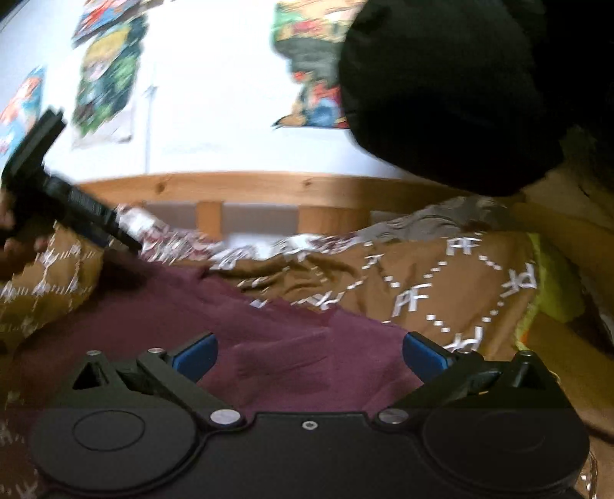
Are the camera and the bedspread at pixel 441,276 separated by more than 20 inches? Answer yes or no. -> No.
What's the distance between pixel 508,351 and the yellow cloth at pixel 548,284? I need it in inches. -> 3.8 inches.
Any idea how far the bedspread at pixel 441,276 is from pixel 103,345? I need it in inches. -> 13.5 inches.
In terms of distance to the camera, which is greater: pixel 508,351 or the yellow cloth at pixel 548,284? -> The yellow cloth at pixel 548,284.
